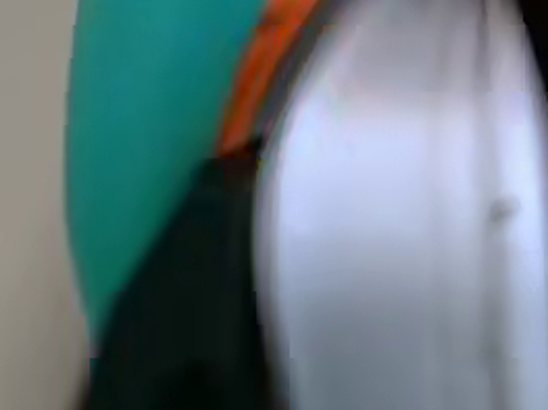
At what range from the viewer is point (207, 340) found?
0.266ft

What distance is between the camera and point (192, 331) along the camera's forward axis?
3.24 inches

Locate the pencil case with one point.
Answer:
(180, 21)

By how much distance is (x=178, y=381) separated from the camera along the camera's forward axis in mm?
79

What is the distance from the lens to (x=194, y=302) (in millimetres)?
85

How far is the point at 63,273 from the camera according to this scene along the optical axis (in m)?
0.32
